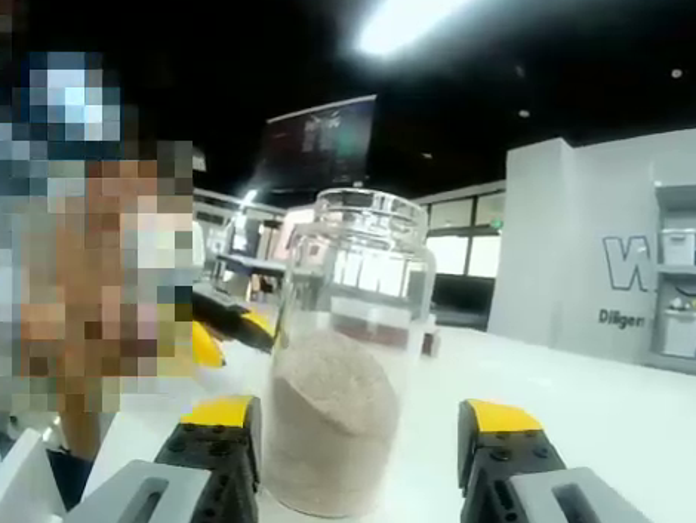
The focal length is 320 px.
Question: 6 inches of clearance, enough for the jar at (360, 267)? Reply YES or NO.
Answer: YES

